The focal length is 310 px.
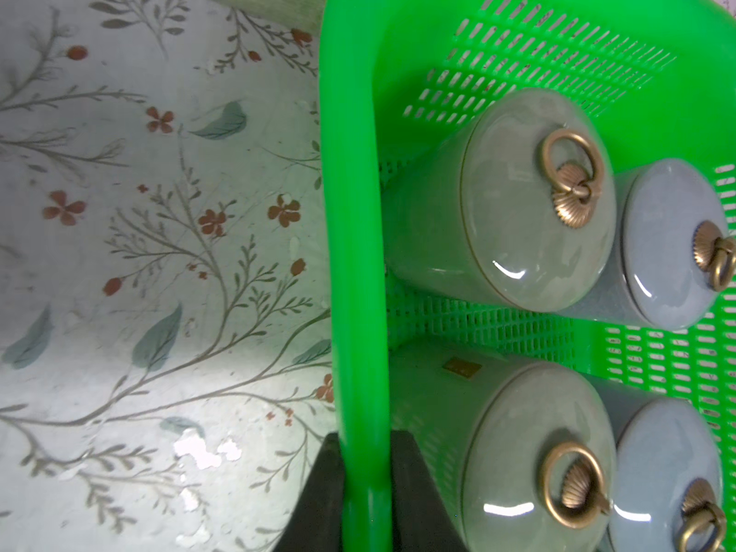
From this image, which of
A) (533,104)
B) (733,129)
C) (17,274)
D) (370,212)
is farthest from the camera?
(733,129)

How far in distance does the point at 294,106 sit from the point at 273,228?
0.067 m

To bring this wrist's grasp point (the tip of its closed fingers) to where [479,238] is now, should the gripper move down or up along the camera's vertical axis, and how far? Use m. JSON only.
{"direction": "up", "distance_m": 0.062}

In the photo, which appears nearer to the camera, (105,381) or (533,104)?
(533,104)

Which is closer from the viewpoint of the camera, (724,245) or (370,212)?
(370,212)

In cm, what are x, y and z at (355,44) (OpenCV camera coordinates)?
(-0.3, -5.5, 7.7)

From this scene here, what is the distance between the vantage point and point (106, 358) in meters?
0.146

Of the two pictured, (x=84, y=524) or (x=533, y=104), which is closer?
(x=533, y=104)

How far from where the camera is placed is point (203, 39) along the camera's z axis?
16.1 cm

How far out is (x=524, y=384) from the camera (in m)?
0.114

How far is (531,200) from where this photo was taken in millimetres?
108

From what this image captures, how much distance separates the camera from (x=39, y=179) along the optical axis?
0.451 feet

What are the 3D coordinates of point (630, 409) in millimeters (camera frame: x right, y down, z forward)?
(125, 60, 144)

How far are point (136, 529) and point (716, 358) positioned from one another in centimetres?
32.9

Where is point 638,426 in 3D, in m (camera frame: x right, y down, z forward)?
(0.124, 0.064, 0.138)

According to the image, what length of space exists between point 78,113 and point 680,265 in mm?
283

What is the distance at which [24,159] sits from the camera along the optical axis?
0.443 feet

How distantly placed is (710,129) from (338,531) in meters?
0.247

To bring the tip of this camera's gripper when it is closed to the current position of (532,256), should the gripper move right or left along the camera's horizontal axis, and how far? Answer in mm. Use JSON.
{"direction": "right", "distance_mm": 56}

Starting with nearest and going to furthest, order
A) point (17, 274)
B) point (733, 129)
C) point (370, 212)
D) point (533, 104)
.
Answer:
point (370, 212) < point (533, 104) < point (17, 274) < point (733, 129)

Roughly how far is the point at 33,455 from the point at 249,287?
109mm

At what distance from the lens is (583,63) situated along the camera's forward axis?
14.4 cm

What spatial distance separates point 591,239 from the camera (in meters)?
0.116

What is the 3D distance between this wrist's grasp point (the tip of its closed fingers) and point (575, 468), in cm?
7.2

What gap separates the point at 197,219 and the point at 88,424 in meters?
0.100

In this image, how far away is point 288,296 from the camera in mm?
173

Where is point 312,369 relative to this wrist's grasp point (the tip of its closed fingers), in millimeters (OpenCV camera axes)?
(-35, 0, 82)
